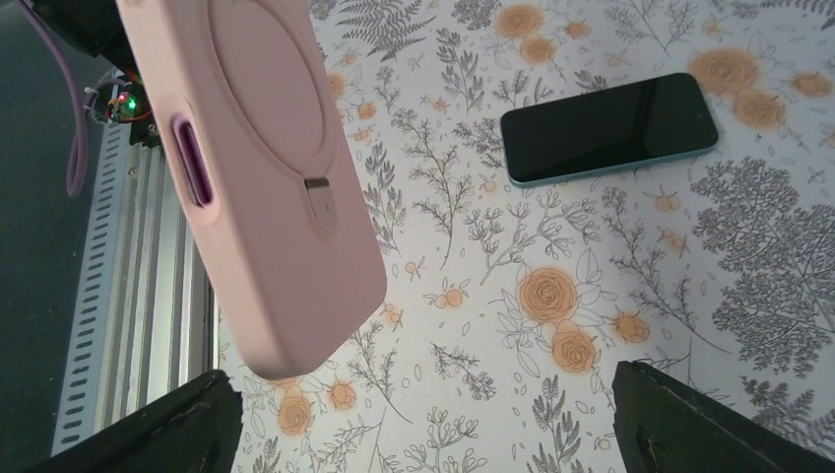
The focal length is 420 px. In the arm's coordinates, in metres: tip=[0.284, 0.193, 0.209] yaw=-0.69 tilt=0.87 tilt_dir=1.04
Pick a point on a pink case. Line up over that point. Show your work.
Pink case: pixel (227, 56)
Where the gripper would land: (491, 413)
Error right in the picture ≈ -0.036 m
Error up in the picture ≈ 0.067 m
Picture right, in the arm's axes = (cos(yaw), sin(yaw)) = (cos(-0.69), sin(-0.69)) = (0.771, -0.637)
Picture up, in the arm's axes = (-sin(yaw), cos(yaw)) = (0.637, 0.771)
Move = error right × picture right + error up × picture up = -0.036 × (0.771, -0.637) + 0.067 × (0.637, 0.771) = (0.015, 0.075) m
Goal = tip + move = (0.284, 0.193) + (0.015, 0.075) = (0.299, 0.268) m
Distance to move = √(0.015² + 0.075²) = 0.076 m
Lined up already (within 0.02 m)? 0.076 ≥ 0.02, so no
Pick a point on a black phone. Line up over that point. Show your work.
Black phone: pixel (639, 123)
Where the gripper would land: (491, 413)
Error right in the picture ≈ 0.124 m
Error up in the picture ≈ 0.197 m
Picture right, in the arm's axes = (cos(yaw), sin(yaw)) = (cos(-0.69), sin(-0.69)) = (0.771, -0.637)
Picture up, in the arm's axes = (-sin(yaw), cos(yaw)) = (0.637, 0.771)
Move = error right × picture right + error up × picture up = 0.124 × (0.771, -0.637) + 0.197 × (0.637, 0.771) = (0.221, 0.073) m
Goal = tip + move = (0.284, 0.193) + (0.221, 0.073) = (0.505, 0.266) m
Distance to move = √(0.221² + 0.073²) = 0.233 m
Lined up already (within 0.02 m)? 0.233 ≥ 0.02, so no
